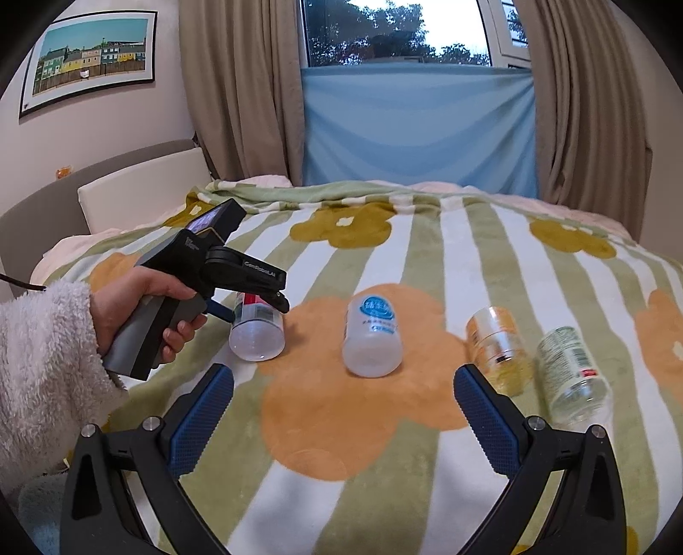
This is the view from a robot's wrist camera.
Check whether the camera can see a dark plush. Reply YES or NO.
NO

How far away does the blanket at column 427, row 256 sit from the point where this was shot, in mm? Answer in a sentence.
From the lens, the blanket at column 427, row 256 is about 449mm away.

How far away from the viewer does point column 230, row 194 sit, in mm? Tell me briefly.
Measured from the camera, point column 230, row 194 is 800mm away.

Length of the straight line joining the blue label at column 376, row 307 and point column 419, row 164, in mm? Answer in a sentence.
The blue label at column 376, row 307 and point column 419, row 164 sit about 968mm from each other.

